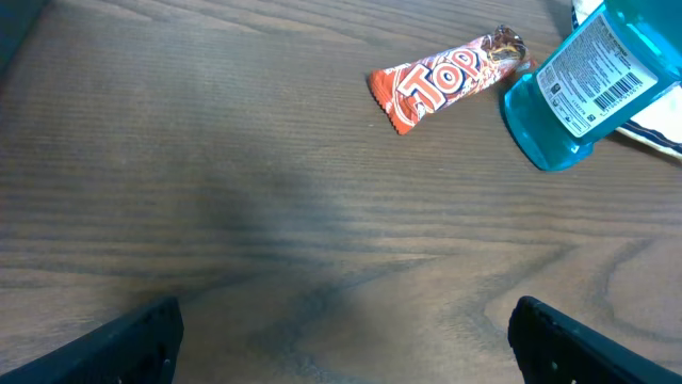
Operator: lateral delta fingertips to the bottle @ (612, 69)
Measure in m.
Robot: right: 0.163 metres
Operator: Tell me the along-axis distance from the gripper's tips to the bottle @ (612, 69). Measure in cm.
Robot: approx. 14.8 centimetres
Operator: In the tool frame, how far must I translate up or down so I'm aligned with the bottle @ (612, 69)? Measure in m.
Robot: up: 0.048 metres
